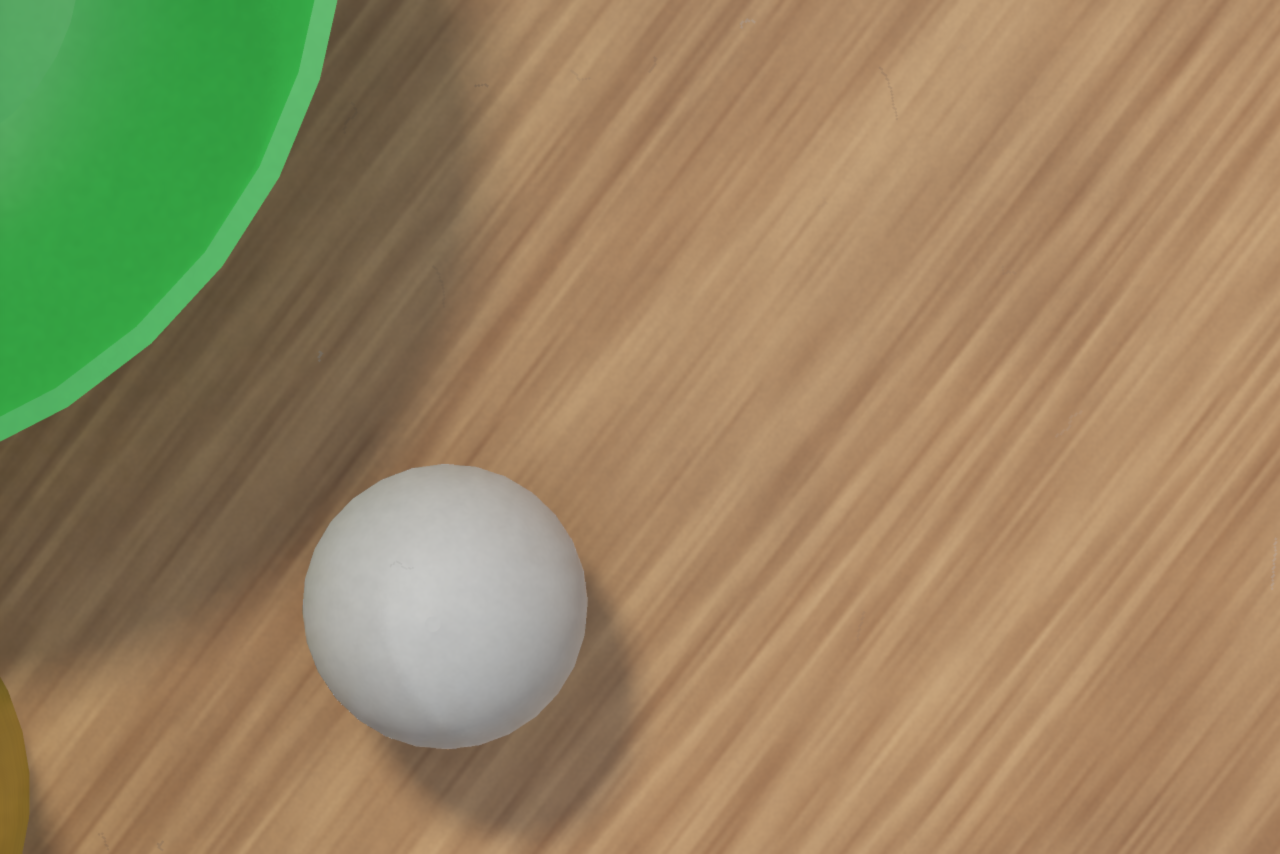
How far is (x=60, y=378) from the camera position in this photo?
0.300 meters

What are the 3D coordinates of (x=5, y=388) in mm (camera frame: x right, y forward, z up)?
(-90, 310, 5)

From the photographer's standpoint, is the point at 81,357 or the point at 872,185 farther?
the point at 872,185

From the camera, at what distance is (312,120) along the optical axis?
0.347 m

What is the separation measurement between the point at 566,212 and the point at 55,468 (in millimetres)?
92

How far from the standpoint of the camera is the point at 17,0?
1.124ft

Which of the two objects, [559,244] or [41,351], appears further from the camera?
[559,244]

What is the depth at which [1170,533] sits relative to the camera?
350 mm

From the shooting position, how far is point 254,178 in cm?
29.4

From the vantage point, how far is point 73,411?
0.349m

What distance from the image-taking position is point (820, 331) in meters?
0.349

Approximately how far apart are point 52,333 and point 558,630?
8.6 cm

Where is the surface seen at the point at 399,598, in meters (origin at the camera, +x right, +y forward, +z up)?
(-0.034, 0.308, -0.024)

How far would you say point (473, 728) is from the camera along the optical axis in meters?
0.317

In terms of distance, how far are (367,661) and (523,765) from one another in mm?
50

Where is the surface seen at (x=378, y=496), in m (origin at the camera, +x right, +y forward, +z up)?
(-0.038, 0.319, -0.010)

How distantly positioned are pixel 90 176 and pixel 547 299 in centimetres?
7.4

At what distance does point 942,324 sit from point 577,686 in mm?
83

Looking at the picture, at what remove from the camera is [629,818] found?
1.154 ft

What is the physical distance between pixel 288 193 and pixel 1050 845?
161 mm

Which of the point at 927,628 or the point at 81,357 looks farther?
the point at 927,628
